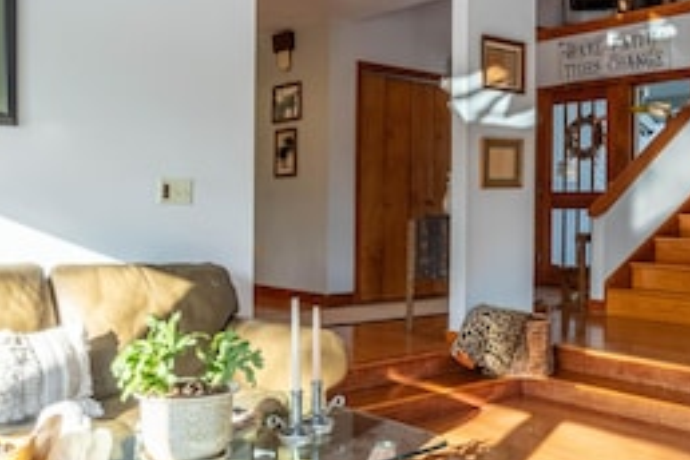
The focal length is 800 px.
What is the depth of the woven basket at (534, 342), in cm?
454.3
